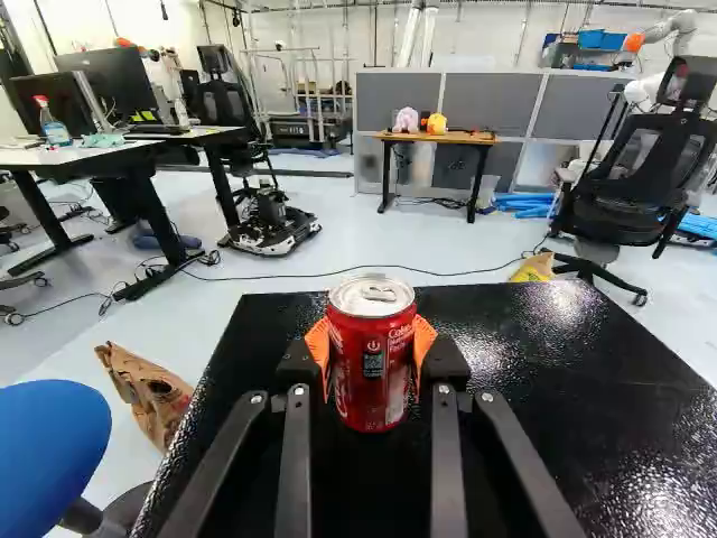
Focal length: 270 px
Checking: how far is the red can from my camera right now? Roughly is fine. about 17 centimetres
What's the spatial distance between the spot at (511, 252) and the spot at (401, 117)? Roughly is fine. about 141 centimetres
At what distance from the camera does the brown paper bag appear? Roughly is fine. about 79 centimetres
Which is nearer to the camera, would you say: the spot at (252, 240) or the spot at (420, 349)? the spot at (420, 349)
